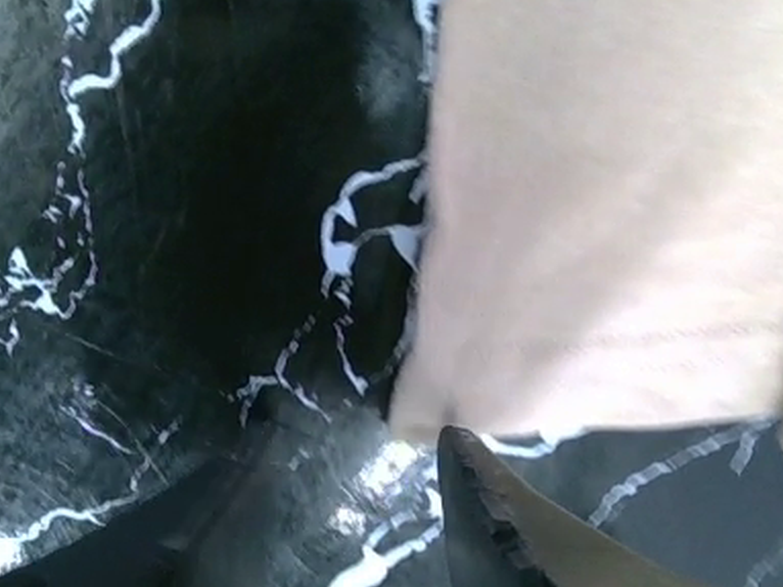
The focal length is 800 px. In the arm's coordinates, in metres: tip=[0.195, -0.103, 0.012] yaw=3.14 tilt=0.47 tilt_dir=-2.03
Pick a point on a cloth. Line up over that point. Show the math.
Cloth: at (720, 156)
Going straight down, the gripper lands at: (346, 435)
Error right in the picture ~ 0.068 m
Error up in the picture ~ 0.053 m
Picture right, in the arm's axes = (cos(yaw), sin(yaw)) = (cos(3.14), sin(3.14)) = (-1.000, 0.002)
Picture up, in the arm's axes = (-sin(yaw), cos(yaw)) = (-0.002, -1.000)
Move = error right * picture right + error up * picture up = 0.068 * (-1.000, 0.002) + 0.053 * (-0.002, -1.000) = (-0.068, -0.053) m
Goal = tip + move = (0.195, -0.103) + (-0.068, -0.053) = (0.127, -0.156) m
Length of the move = sqrt((-0.068)**2 + (-0.053)**2) = 0.086 m
Lined up already (within 0.02 m)? 0.086 >= 0.02, so no
